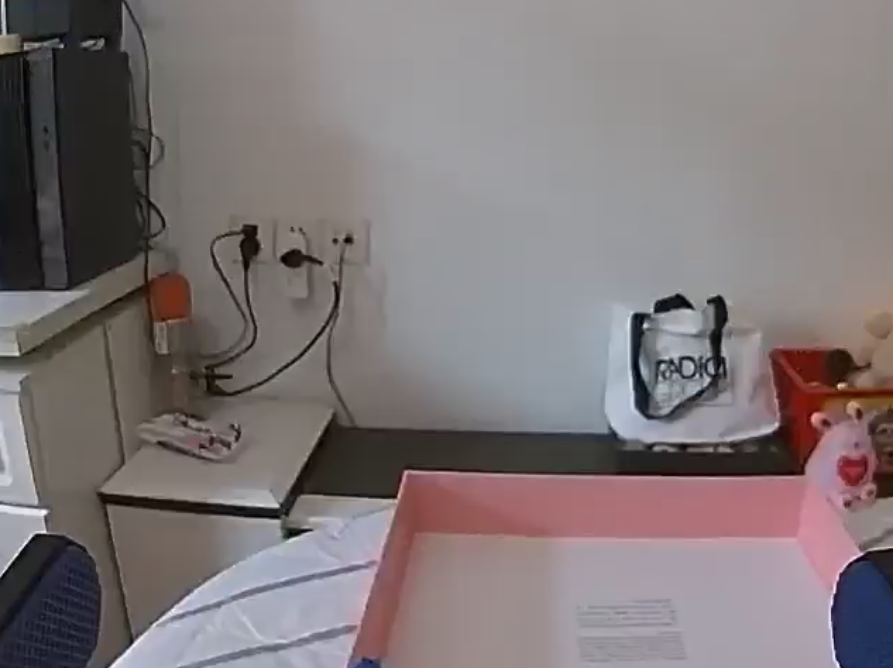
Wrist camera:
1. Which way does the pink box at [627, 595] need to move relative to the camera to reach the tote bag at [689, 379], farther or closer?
Farther.
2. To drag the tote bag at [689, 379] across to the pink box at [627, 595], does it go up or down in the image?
Down.
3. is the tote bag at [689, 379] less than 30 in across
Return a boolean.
True
